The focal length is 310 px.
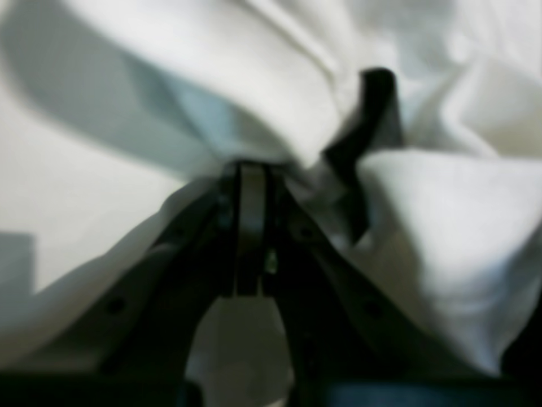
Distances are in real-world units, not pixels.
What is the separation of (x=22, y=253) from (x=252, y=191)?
0.251 ft

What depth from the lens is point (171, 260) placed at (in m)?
0.072

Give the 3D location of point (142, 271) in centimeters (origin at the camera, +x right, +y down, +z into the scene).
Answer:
(-3.0, 1.6, 6.8)

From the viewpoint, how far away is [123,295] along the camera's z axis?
62mm

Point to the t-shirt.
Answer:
(447,225)

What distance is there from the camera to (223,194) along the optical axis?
97 millimetres

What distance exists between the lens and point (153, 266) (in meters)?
0.070

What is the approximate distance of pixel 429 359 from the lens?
0.180ft

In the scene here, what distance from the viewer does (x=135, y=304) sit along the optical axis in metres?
0.060

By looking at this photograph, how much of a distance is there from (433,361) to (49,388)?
0.193 ft

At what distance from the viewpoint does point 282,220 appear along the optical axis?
0.298 ft

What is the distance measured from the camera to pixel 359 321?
2.38 inches

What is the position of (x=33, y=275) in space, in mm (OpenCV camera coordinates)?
(-77, 23, 94)
